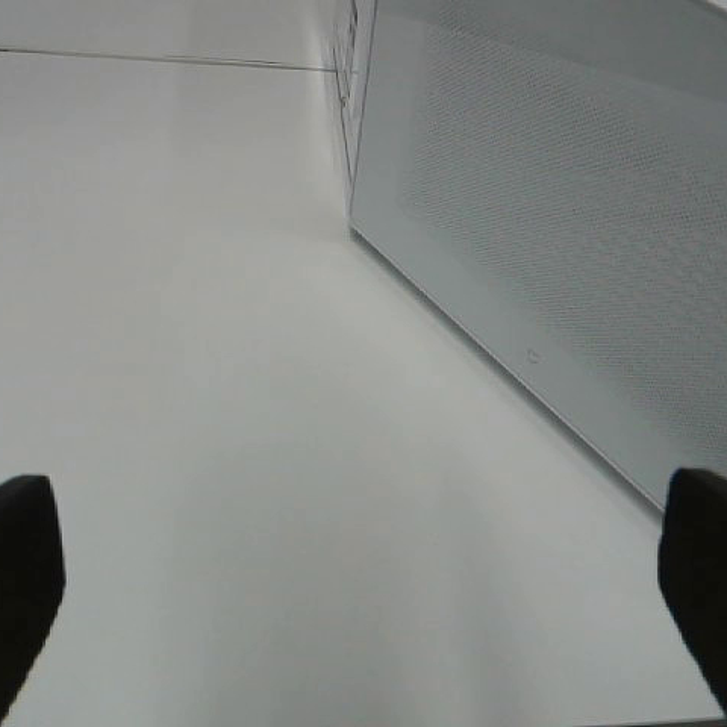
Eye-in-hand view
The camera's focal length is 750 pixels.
Input: For a student exercise: find the displacement, in the gripper frame, from the fingertips to the white microwave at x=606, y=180.
[1] 4.5 in to the left; 0.6 in up; 9.5 in forward
[2] 4.5 in to the right; 0.6 in up; 9.5 in forward
Output: 2
